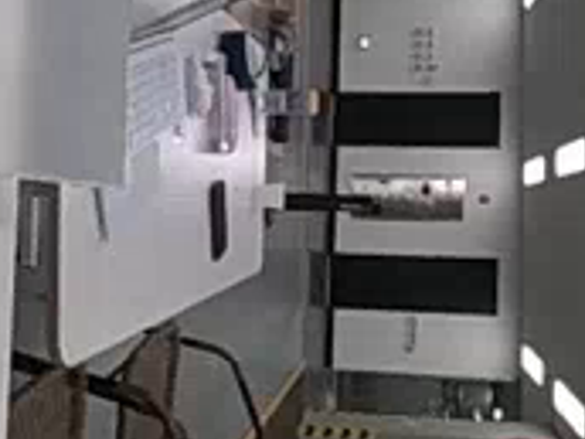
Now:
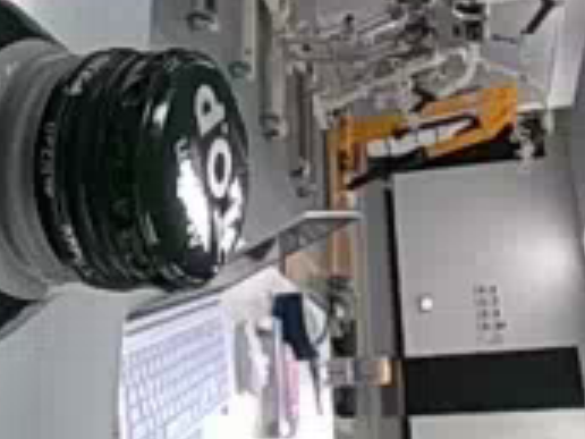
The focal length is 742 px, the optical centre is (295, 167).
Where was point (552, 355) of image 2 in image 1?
[476, 99]
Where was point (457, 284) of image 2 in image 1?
[396, 25]
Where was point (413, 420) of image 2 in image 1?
[340, 149]
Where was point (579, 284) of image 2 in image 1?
[512, 33]
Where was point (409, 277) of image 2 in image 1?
[350, 16]
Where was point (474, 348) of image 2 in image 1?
[403, 88]
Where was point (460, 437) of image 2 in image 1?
[381, 166]
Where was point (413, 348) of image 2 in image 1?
[346, 84]
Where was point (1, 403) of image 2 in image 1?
[39, 111]
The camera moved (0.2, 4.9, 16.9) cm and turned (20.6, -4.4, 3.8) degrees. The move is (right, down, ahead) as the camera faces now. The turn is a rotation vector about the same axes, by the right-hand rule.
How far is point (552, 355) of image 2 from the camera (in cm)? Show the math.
In image 1: (476, 99)
Lens distortion: small
Without the rotation = (476, 99) rotated by (-20.6, 4.4, -3.8) degrees = (549, 358)
Parallax in x = 549 − 552 = -3 px, too small to triangulate
Depth ≈ 736.6 cm
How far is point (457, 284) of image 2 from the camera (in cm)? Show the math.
In image 1: (396, 25)
Lens distortion: small
Without the rotation = (396, 25) rotated by (-20.6, 4.4, -3.8) degrees = (454, 286)
Parallax in x = 454 − 457 = -3 px, too small to triangulate
Depth ≈ 764.9 cm
